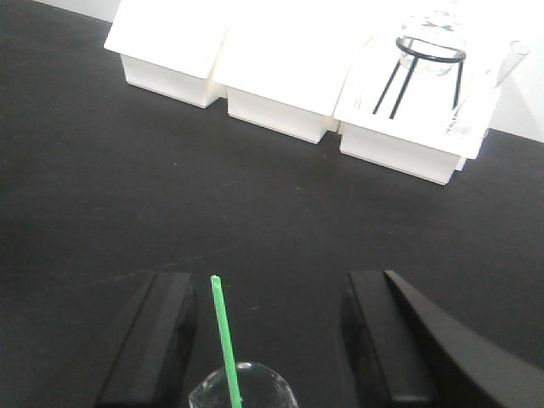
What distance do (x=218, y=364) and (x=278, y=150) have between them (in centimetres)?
28.4

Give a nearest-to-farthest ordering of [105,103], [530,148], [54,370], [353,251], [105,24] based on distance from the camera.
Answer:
[54,370], [353,251], [105,103], [530,148], [105,24]

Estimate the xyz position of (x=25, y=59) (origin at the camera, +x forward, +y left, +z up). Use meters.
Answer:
(0.628, 0.366, 0.197)

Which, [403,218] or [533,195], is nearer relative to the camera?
[403,218]

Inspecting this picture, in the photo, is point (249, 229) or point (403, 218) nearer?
point (249, 229)

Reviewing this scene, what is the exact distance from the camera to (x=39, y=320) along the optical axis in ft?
0.952

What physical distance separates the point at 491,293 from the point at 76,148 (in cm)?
43.4

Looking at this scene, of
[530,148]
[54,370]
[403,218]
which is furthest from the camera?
[530,148]

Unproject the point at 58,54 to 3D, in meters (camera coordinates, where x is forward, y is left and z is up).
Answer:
(0.657, 0.331, 0.212)

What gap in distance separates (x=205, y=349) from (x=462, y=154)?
323 millimetres

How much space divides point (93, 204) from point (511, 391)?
38.4 cm

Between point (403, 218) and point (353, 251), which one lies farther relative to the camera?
point (403, 218)

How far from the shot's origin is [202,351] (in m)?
0.286

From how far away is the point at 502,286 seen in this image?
0.372 meters

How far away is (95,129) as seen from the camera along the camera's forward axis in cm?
49.4

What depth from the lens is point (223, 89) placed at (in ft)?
1.942

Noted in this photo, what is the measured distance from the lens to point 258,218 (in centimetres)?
40.2

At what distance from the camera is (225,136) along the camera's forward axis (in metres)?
0.518

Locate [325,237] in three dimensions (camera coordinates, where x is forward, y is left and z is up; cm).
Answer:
(39.2, -5.1, -4.4)

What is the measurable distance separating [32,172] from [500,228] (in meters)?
0.475

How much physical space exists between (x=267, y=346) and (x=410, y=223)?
209mm

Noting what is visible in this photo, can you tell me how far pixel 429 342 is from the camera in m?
0.083

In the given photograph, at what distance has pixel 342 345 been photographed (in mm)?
303
